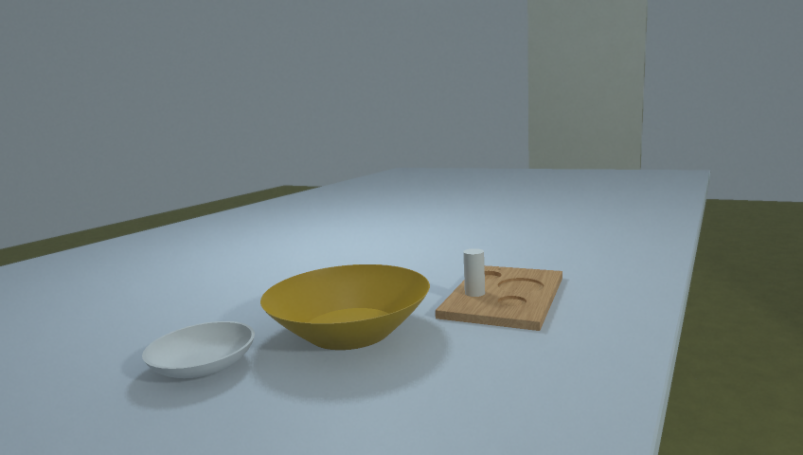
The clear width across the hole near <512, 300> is 3.2 cm.
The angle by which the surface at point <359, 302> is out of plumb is 48°.
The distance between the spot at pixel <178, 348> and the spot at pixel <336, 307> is 17.2 cm.
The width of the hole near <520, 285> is 5.5 cm.
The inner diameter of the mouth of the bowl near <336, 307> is 17.3 cm.
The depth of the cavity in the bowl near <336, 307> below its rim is 4.1 cm.
